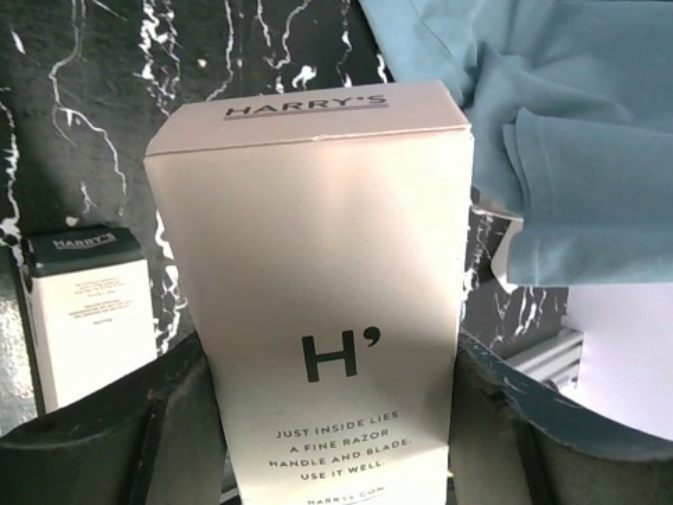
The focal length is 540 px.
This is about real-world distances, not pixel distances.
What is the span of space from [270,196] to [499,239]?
0.548 metres

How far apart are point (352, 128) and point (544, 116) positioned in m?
0.423

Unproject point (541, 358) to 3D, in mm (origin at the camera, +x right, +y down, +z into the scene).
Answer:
(280, 144, 728)

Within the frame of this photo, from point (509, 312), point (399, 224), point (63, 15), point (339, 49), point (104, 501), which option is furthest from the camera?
point (509, 312)

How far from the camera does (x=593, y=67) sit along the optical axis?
0.489 metres

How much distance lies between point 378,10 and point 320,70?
71 mm

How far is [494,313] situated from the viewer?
24.68 inches

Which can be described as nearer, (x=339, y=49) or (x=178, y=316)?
(x=178, y=316)

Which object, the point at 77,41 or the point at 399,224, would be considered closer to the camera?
the point at 399,224

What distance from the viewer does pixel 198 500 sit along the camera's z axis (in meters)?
0.102

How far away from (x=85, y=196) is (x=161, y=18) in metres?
0.114

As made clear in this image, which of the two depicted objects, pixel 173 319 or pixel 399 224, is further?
pixel 173 319

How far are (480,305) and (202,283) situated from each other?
0.541 m

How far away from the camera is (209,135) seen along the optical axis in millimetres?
95

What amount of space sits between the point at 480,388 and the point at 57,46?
0.292 metres

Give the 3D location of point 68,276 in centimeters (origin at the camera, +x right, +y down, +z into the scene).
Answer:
(-13.8, 1.2, 28.1)

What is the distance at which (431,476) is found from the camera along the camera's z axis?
0.137 meters

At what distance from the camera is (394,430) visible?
12.5cm

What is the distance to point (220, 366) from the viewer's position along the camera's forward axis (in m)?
0.112

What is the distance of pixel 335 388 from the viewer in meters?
0.116

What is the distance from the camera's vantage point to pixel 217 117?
105 mm

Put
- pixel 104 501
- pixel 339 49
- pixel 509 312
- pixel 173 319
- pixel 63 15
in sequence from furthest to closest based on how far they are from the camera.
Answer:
pixel 509 312 → pixel 339 49 → pixel 173 319 → pixel 63 15 → pixel 104 501

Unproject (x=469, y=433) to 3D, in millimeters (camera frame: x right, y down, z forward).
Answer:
(28, 38, 112)
